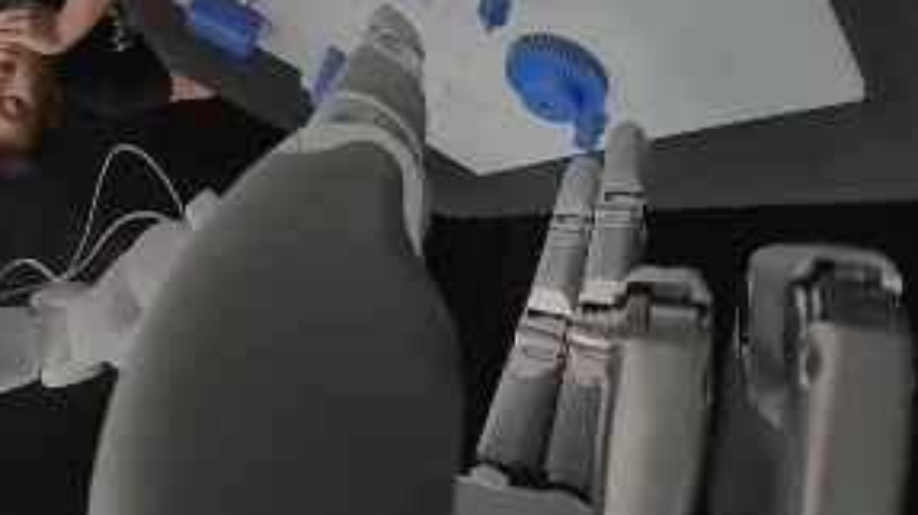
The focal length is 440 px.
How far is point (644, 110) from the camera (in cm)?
24.9
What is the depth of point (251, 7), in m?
0.32
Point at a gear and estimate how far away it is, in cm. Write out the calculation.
Position in the image: (551, 75)
Endpoints: (510, 45), (605, 115)
Size in the image = √((605 - 510)² + (115 - 45)²) = 118 px
True size ≈ 6.6 cm
Distance from the camera = focal length × true size / size in the image = 440 × 6.6 / 118 = 24.6 cm
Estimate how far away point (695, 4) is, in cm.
16.4
